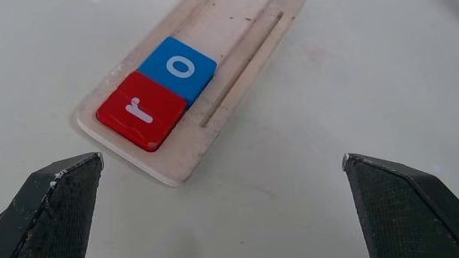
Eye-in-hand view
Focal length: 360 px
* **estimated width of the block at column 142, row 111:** 3.2 centimeters
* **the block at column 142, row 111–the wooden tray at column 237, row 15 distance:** 10.0 centimeters
